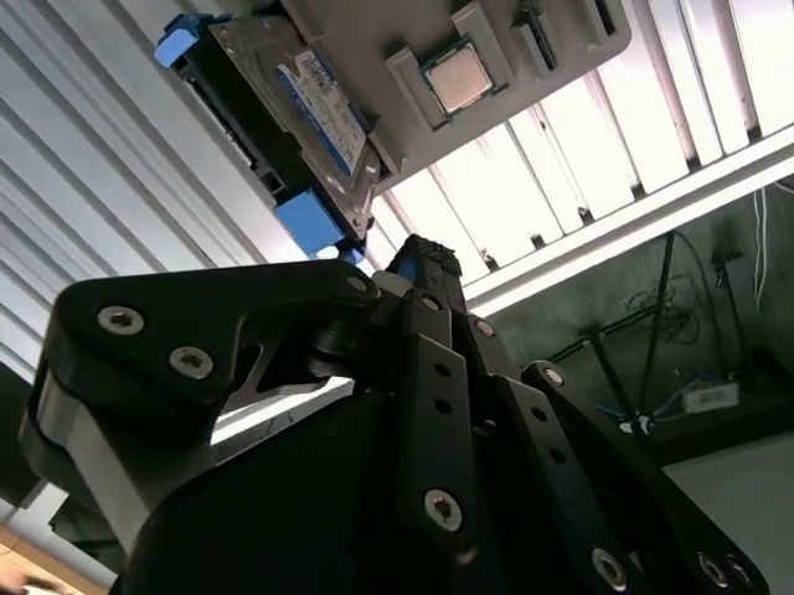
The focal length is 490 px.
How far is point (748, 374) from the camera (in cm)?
149.4
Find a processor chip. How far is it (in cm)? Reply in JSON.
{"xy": [459, 79], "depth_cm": 30.8}
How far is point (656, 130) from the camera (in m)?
0.338
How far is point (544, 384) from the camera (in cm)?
11.3
